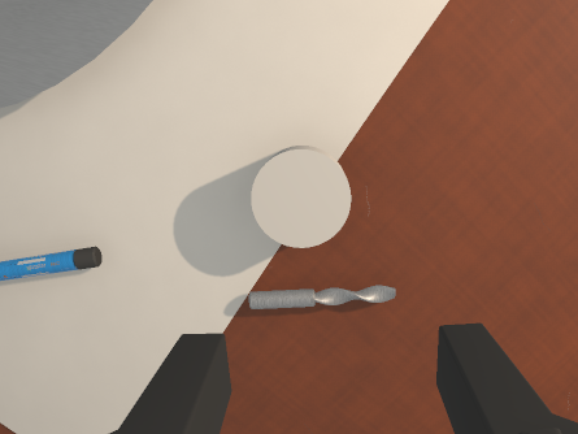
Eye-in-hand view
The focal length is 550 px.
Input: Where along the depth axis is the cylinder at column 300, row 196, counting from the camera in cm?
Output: 24 centimeters
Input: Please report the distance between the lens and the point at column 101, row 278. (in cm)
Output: 28 centimeters
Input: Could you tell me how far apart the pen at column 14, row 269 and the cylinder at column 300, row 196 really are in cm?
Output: 16 centimeters
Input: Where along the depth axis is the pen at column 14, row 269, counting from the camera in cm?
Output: 27 centimeters
